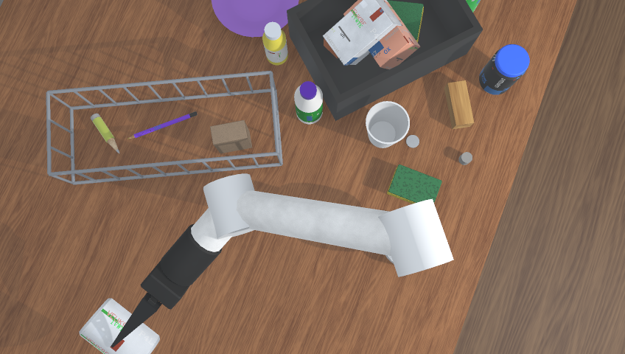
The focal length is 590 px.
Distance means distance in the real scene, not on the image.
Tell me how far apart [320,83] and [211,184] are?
1.229 feet

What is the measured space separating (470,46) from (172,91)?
1.956 feet

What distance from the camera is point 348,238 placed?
0.74 metres

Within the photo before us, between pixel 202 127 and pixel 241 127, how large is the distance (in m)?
0.13

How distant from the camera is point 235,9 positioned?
1199 mm

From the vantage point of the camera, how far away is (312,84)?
3.379 feet

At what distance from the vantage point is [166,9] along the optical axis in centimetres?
120.5

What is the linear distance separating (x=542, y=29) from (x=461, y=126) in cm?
27.2

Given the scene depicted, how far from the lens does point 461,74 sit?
3.860 ft

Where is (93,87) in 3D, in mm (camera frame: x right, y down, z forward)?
(-398, -163, 1063)

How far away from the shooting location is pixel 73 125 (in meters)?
1.16

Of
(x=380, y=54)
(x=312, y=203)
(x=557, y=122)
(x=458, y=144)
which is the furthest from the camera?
(x=557, y=122)

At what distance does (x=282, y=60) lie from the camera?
1.17 m

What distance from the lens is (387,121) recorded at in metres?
1.15

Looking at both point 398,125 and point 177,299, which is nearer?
point 177,299

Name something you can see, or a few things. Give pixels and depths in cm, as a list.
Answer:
- cylinder [465, 158]: 112.5 cm
- pen [163, 125]: 115.6 cm
- can [110, 328]: 92.9 cm
- bottle [309, 102]: 104.9 cm

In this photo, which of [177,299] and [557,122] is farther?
[557,122]

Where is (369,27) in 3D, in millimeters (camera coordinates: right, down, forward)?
(102, -266, 1042)
